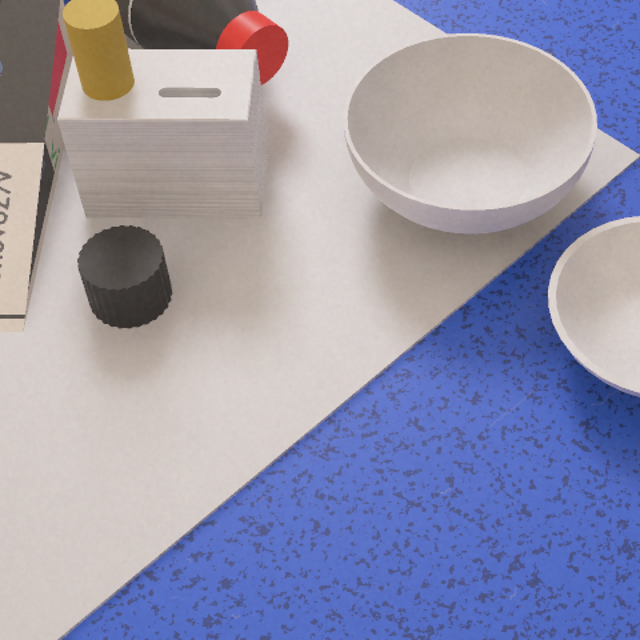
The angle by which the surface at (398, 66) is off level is 80 deg.
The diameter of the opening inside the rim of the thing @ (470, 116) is 9.8 centimetres.
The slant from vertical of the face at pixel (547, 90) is 24 deg.
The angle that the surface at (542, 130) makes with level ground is 43 deg.
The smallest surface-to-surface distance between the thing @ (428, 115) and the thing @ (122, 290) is 8.2 centimetres.
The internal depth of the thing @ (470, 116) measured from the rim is 3.6 centimetres.
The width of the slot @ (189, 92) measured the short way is 0.6 centimetres.
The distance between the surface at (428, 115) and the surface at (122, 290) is 15.9 centimetres.
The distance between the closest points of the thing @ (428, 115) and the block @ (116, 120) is 3.5 centimetres.
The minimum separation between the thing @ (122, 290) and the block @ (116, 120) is 2.5 centimetres.
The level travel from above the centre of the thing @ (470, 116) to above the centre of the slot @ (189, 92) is 11.0 centimetres.
